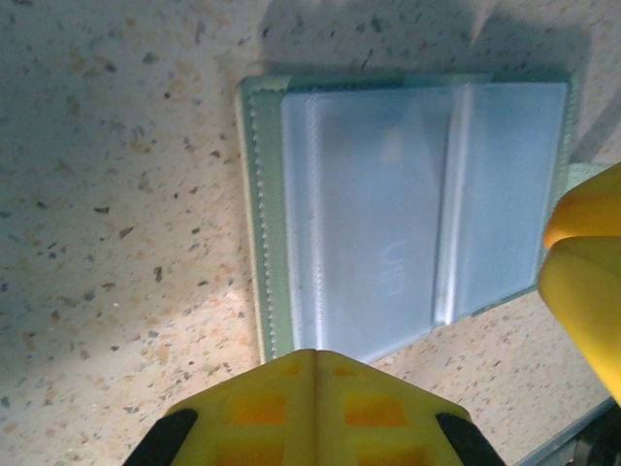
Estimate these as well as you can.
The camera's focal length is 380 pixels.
Prompt: Estimate depth: point 312,68.
Response: Around 10.8 centimeters

Prompt: what is distance between point 312,68 and point 209,262
Response: Around 6.3 centimeters

Prompt: Checking: how far is the card holder at pixel 408,215 from my camera right now?
Response: Around 13.1 centimeters

Prompt: Which is at less depth: point 209,262 or point 570,249?
Response: Point 570,249

Prompt: Work out how far point 62,343 is from the camera's viewpoint.
Response: Around 9.4 centimeters

Prompt: Is point 226,419 in excess of 10 centimeters from the lens? Answer yes or no.
Response: No

Prompt: is point 114,316 more distant from the lens than point 392,390
Answer yes or no.
Response: Yes

Prompt: How far apart, point to point, are the card holder at pixel 408,215 and point 114,316?
Response: Around 9.5 centimeters

